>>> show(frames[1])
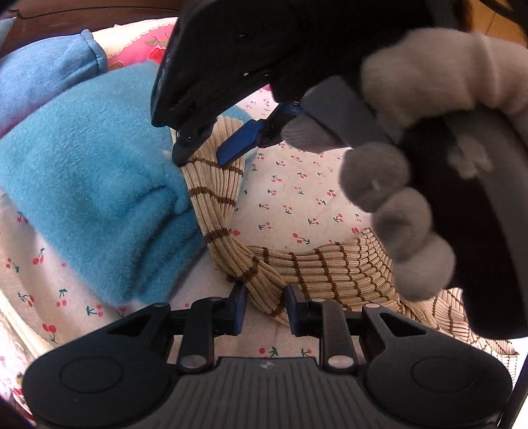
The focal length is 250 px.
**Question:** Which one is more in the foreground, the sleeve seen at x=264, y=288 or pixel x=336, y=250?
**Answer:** sleeve seen at x=264, y=288

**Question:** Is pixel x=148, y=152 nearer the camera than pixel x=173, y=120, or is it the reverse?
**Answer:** pixel x=173, y=120

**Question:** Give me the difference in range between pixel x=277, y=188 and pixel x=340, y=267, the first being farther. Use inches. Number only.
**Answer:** 3.5

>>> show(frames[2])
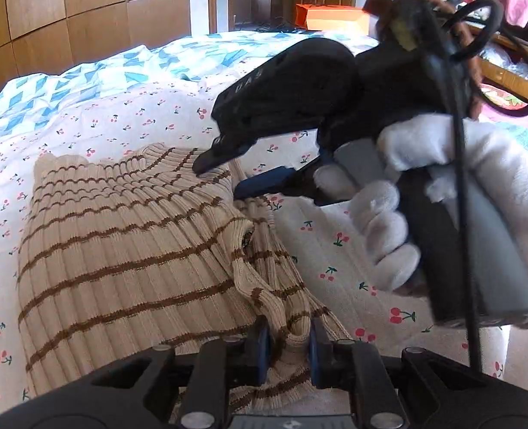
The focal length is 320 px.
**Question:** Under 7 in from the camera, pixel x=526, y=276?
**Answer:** yep

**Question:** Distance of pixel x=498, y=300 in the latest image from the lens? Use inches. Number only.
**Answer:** 3.2

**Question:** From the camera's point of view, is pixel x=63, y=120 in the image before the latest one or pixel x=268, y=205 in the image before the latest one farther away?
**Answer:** pixel x=268, y=205 in the image before the latest one

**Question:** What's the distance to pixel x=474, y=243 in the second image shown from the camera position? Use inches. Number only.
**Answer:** 3.7

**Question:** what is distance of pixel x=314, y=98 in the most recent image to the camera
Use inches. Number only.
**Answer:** 6.2

